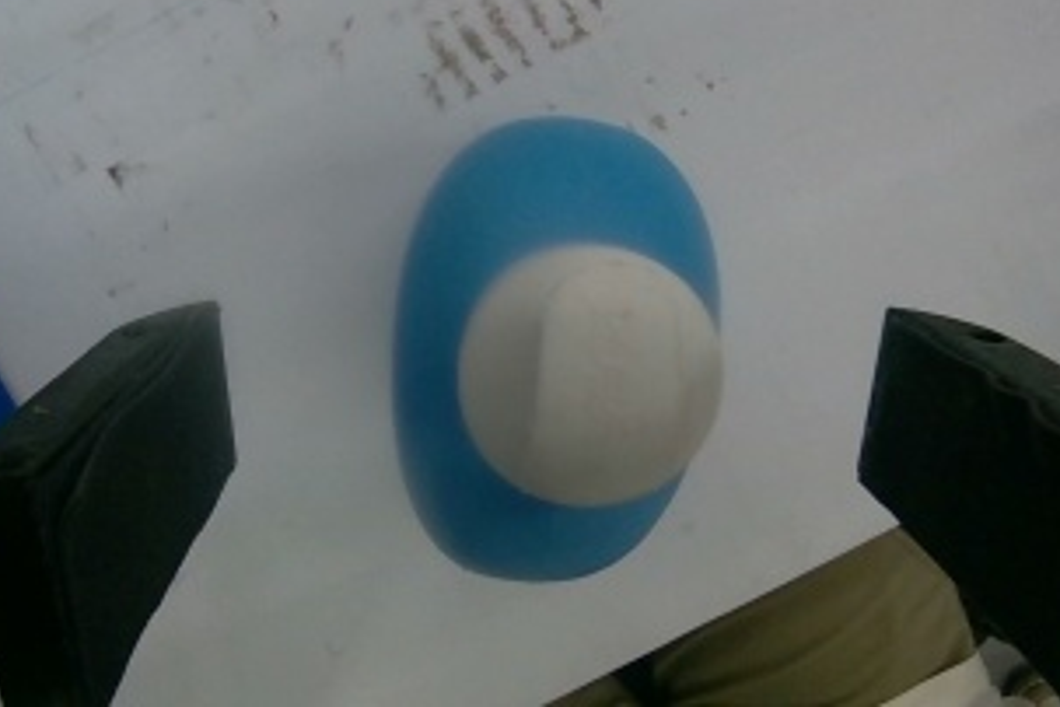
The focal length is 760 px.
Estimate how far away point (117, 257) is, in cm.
27.4
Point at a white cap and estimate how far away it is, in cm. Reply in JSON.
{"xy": [589, 351], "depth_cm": 8.5}
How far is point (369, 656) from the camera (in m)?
0.297
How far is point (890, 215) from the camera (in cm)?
28.3
